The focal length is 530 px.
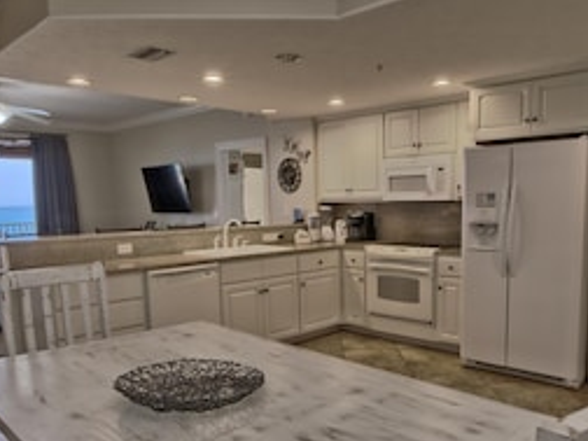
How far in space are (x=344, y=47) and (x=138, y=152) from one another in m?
6.00

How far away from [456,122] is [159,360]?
3.31 m

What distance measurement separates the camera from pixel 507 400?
126 inches

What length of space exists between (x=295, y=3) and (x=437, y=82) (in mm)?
1754

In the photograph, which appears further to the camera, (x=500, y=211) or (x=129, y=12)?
(x=500, y=211)

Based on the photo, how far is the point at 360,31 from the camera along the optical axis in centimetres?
266

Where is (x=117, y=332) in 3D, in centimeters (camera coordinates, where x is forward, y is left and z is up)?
(367, 115, -78)

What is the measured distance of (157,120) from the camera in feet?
25.5

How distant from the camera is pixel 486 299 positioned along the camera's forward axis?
149 inches

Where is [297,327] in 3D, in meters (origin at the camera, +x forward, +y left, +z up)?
(4.70, -0.07, -0.99)

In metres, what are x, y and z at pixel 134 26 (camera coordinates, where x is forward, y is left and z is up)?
(2.62, 0.70, 0.86)

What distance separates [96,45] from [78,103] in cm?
424

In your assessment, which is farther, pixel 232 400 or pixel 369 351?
pixel 369 351

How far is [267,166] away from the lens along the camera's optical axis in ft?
19.6

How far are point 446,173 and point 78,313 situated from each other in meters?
2.99

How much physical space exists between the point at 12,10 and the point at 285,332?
2970 millimetres

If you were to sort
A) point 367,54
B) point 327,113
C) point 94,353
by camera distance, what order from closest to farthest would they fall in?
1. point 94,353
2. point 367,54
3. point 327,113

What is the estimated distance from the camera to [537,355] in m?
3.50

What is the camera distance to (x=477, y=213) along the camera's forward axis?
3832 millimetres

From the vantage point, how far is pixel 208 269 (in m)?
4.15

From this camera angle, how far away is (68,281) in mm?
2399

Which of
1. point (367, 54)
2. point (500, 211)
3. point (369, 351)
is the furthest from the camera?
point (369, 351)

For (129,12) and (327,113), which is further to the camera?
(327,113)
